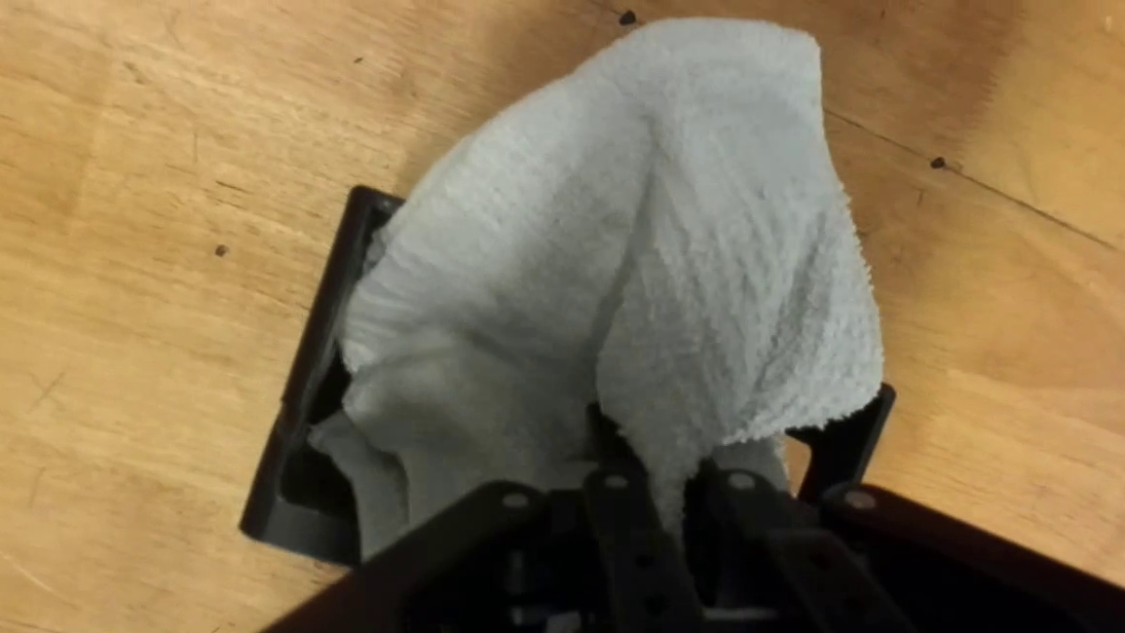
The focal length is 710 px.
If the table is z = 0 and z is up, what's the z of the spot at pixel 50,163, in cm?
The spot at pixel 50,163 is 0.0 centimeters above the table.

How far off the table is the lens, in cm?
The lens's height over the table is 28.5 centimeters.

